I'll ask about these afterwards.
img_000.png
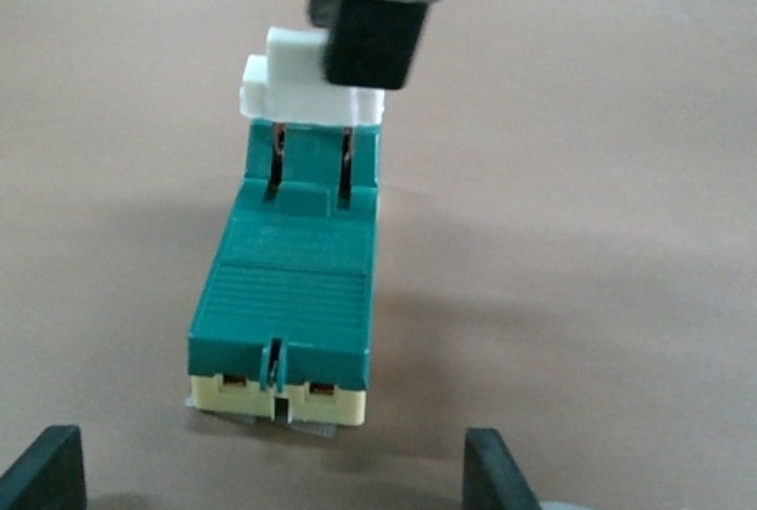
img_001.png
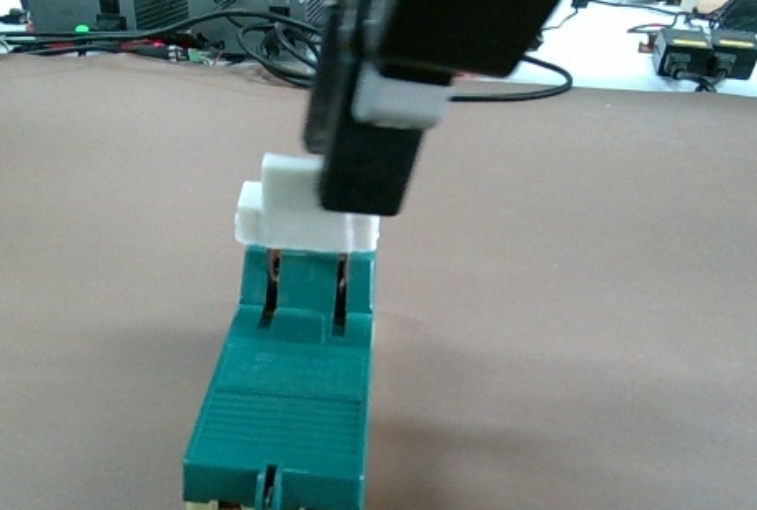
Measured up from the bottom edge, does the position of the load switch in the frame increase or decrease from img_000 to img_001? Decrease.
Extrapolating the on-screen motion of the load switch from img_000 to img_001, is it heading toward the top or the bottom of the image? The bottom.
